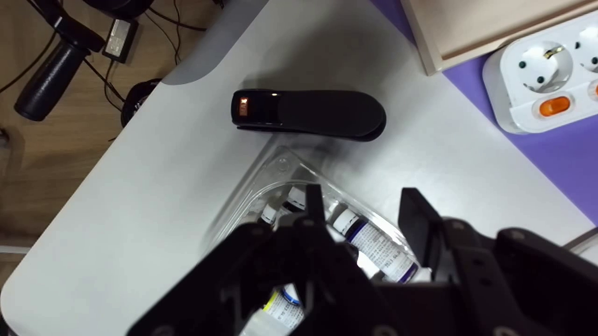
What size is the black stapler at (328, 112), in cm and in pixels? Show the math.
Physical span ≈ 12.8 cm
Edges: (232, 103), (386, 119)
Span in pixels = sqrt((386 - 232)^2 + (119 - 103)^2) = 155 px
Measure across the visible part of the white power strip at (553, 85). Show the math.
Physical span ≈ 7.3 cm
Edges: (536, 33), (566, 123)
Span in pixels = sqrt((566 - 536)^2 + (123 - 33)^2) = 95 px
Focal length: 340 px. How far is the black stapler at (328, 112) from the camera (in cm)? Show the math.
Depth = focal length * physical span / span in pixels = 340 * 12.8 / 155 = 28.1 cm
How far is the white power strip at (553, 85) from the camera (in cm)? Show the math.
Depth = focal length * physical span / span in pixels = 340 * 7.3 / 95 = 26.1 cm
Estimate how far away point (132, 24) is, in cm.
107.0
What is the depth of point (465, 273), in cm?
9.2
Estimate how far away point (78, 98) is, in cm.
114.0
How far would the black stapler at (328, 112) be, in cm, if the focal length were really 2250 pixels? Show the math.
Depth = focal length * physical span / span in pixels = 2250 * 12.8 / 155 = 185.8 cm
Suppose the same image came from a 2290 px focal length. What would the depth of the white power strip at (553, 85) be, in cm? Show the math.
Depth = focal length * physical span / span in pixels = 2290 * 7.3 / 95 = 176.0 cm
